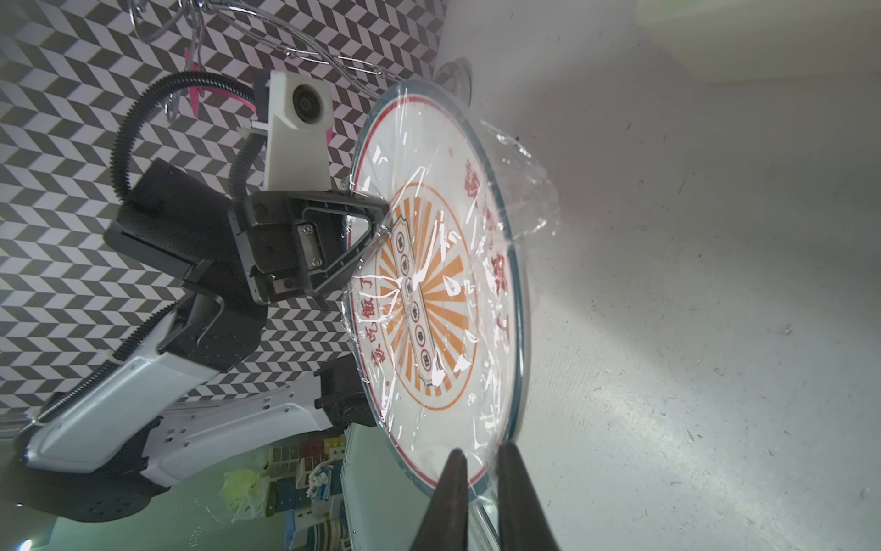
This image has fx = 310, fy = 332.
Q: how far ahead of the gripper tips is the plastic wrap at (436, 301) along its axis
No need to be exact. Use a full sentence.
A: Measured along the approach axis, the fingertips are short of the plastic wrap at (436, 301) by 3 inches.
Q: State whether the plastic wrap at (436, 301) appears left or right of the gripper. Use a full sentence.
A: Relative to the end effector, the plastic wrap at (436, 301) falls on the left.
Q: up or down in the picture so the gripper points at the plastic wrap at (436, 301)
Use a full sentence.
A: From the wrist cam's viewpoint, getting the tool on the plastic wrap at (436, 301) means going up.
